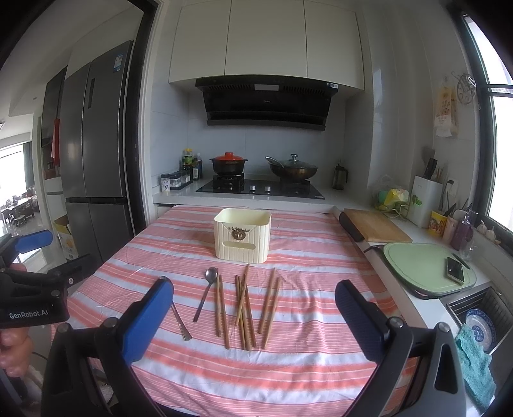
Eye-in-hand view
**Question:** If one arm comes in from the left edge of the photo and another from the right, which arm is farther from the fridge at pixel (91,144), left or right?
**Answer:** Right.

**Question:** Which way should a virtual pan shift the view, right or left, so that the fridge at pixel (91,144) drifts toward the centre?
**Answer:** Left.

**Question:** Would a gripper entering from the left border of the photo reach the wooden cutting board at pixel (374,226) sooner than one entering from the right border?
**Answer:** No.

